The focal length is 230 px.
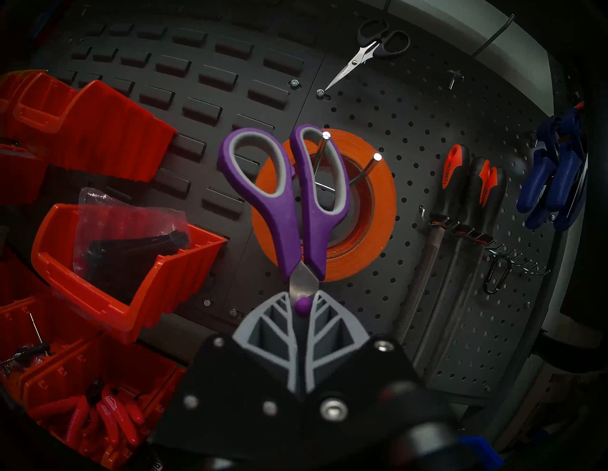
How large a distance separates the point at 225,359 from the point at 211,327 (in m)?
0.26

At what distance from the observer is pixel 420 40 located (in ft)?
0.94

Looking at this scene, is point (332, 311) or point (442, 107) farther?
point (442, 107)

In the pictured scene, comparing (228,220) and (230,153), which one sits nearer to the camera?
(230,153)

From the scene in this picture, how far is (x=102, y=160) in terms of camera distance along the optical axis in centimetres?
18.5

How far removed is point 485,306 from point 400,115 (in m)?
0.29

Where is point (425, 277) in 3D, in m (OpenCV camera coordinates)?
(0.151, 0.053, 0.268)

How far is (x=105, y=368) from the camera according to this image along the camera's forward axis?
233 mm

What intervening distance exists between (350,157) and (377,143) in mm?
144

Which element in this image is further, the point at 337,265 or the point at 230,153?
the point at 337,265

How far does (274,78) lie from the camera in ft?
0.93

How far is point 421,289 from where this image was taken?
26.8 cm

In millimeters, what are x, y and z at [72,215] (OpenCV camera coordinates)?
(-177, -14, 150)

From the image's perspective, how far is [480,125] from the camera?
0.959 ft

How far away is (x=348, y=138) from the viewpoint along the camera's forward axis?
0.562 feet

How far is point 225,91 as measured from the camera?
281mm

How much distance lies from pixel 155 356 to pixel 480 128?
53.5cm

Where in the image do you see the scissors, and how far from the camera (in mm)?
[283,217], 121 mm

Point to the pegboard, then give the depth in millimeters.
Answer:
(428, 138), 290 millimeters

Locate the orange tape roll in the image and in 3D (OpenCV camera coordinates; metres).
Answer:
(374, 209), at (0.057, -0.018, 0.175)
